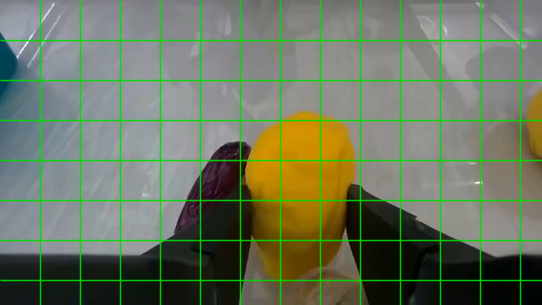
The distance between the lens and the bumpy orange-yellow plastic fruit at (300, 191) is 8.7 centimeters.
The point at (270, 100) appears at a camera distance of 15.8 centimeters.
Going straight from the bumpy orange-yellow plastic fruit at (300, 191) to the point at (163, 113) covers 10.1 centimeters.
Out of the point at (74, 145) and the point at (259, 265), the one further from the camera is the point at (74, 145).
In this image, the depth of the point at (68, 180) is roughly 12.9 centimeters.
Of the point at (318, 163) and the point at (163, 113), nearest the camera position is the point at (318, 163).
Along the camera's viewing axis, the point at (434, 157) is 14.2 centimeters out.
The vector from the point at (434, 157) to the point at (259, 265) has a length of 10.4 centimeters.
